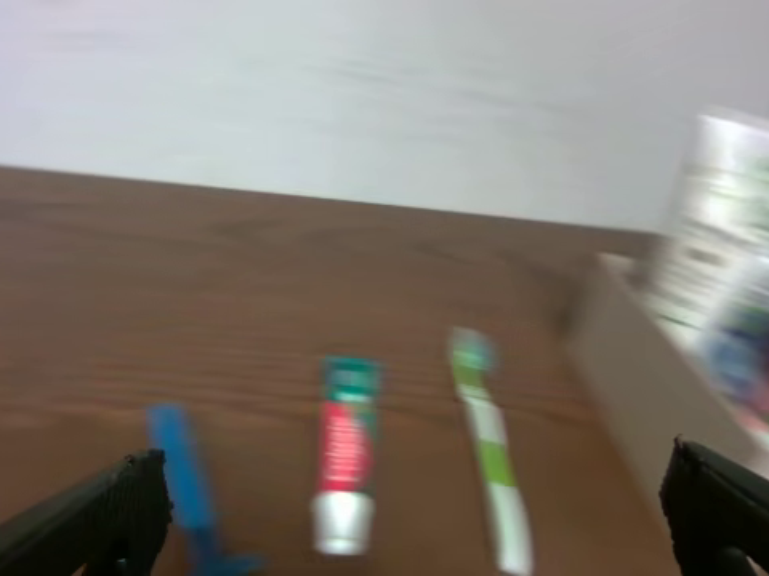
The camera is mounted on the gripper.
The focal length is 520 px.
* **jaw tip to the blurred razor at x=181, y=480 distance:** 211 mm
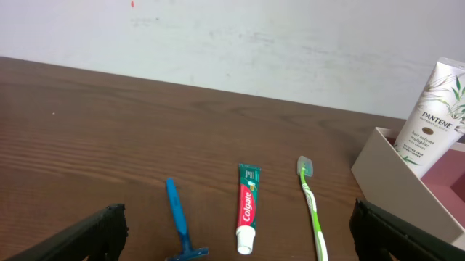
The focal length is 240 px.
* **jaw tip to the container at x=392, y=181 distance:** 304 mm
